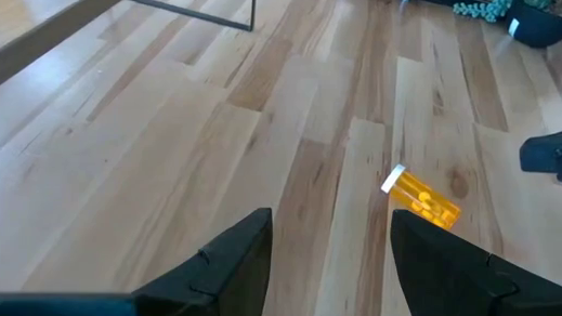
Prompt: Give the depth of pixel [517, 3] relative to the camera. Round it. Reply in plain English.
Response: Looking through the camera, pixel [517, 3] is about 50 centimeters away.

Prompt: Give me the depth of pixel [132, 79]. Round it. Reply in plain English.
Response: Pixel [132, 79] is at a depth of 37 centimeters.

Prompt: How far is pixel [561, 211] from where the picture was taken? Round it. Reply in plain English.
Response: Looking through the camera, pixel [561, 211] is about 31 centimeters away.

Prompt: Out of pixel [249, 87] and pixel [126, 14], which is closer in? Reply in plain English.
Response: Measured from the camera, the closer of pixel [249, 87] and pixel [126, 14] is pixel [249, 87].

Prompt: Find the real distance, not the image one, between pixel [249, 87] and pixel [132, 79]. Round it. Reply in plain English.
Response: The Euclidean distance from pixel [249, 87] to pixel [132, 79] measures 12 centimeters.

Prompt: Tell me the distance from the viewpoint to pixel [204, 238]. Round it. Reply in plain English.
Response: The depth of pixel [204, 238] is 26 centimeters.

Prompt: Pixel [155, 31] — depth? Round it. Reply in plain English.
Response: Measured from the camera, pixel [155, 31] is 43 centimeters away.

